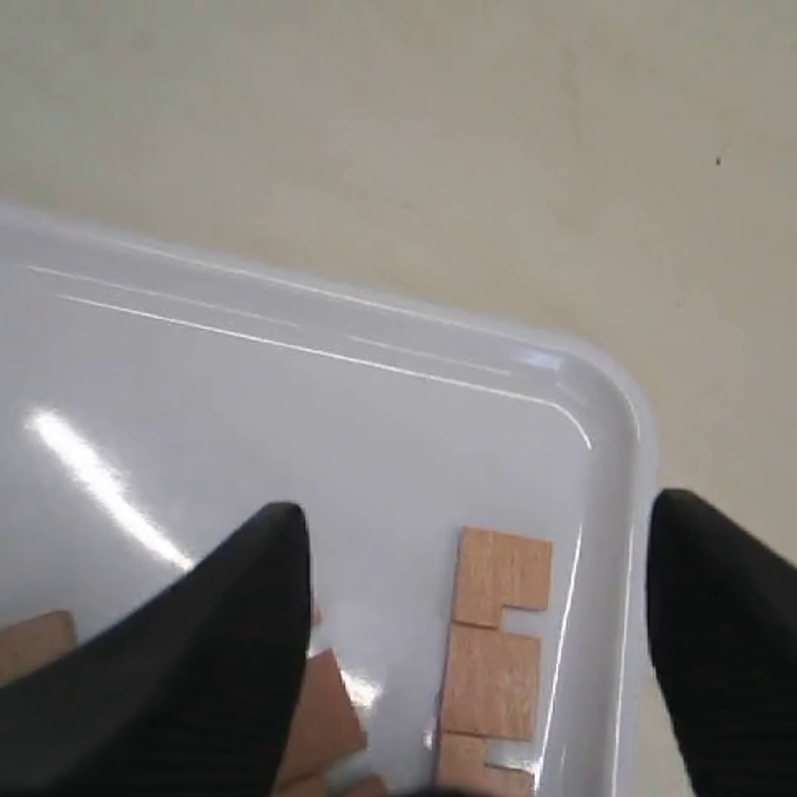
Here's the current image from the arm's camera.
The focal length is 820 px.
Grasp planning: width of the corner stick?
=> 2.6cm
